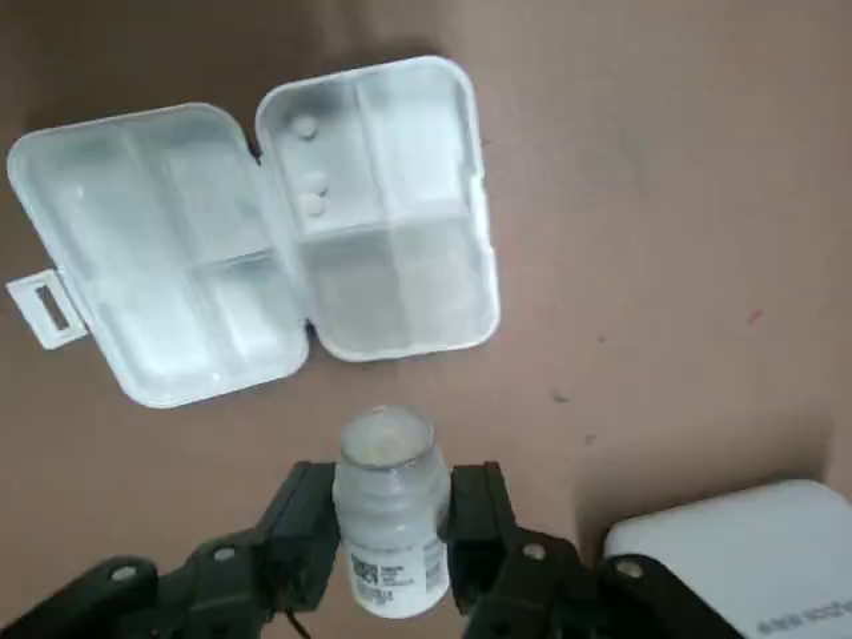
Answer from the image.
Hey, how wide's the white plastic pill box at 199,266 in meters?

0.104

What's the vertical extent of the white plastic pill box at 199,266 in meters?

0.034

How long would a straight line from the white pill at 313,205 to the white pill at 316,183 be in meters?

0.008

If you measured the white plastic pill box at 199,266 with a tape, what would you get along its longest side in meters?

0.163

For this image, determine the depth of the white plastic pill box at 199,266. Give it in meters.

0.195

